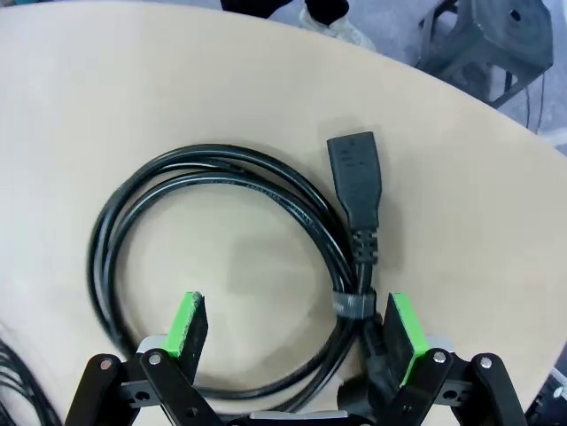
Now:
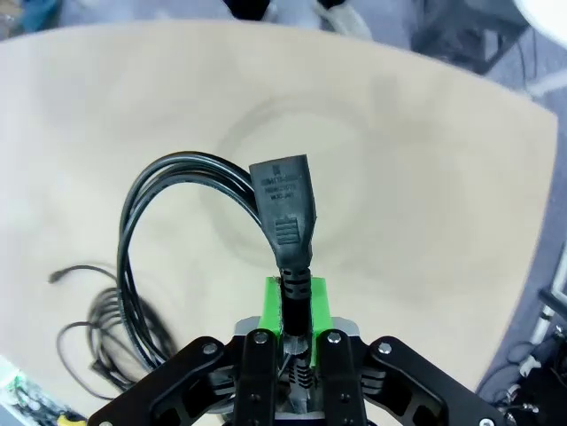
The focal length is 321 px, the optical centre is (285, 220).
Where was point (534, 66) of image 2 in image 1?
[540, 112]
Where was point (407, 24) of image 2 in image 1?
[411, 50]
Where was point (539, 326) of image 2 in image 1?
hidden
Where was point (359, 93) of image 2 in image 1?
[323, 128]
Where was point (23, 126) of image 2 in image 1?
out of view
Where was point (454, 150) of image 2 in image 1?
[469, 243]
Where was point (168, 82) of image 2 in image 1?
[56, 85]
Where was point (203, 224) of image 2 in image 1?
[77, 296]
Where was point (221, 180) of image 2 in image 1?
moved
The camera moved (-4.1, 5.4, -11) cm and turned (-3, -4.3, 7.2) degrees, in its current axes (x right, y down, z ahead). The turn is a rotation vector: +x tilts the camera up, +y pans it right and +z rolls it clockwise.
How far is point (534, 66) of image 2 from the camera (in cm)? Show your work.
Match in image 1: (540, 112)
Lens distortion: too large to triangulate
Estimated depth ≈ 91.9 cm
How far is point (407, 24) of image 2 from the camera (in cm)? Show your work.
Match in image 1: (411, 50)
Lens distortion: too large to triangulate
Estimated depth ≈ 96.5 cm
